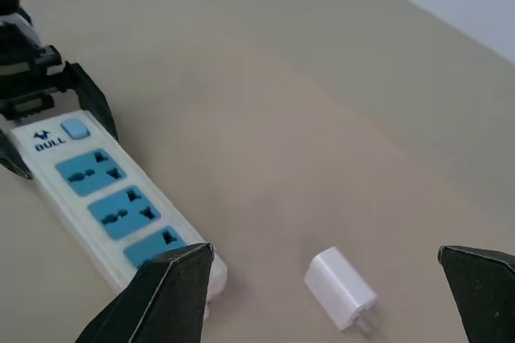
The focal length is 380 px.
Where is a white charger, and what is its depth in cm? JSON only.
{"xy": [337, 285], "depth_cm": 23.8}
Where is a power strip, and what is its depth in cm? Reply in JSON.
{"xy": [106, 200], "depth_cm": 24.2}
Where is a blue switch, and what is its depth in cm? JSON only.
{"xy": [77, 129], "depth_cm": 26.8}
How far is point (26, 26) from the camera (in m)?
0.27
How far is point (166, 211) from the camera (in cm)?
24.8
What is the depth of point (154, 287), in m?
0.07
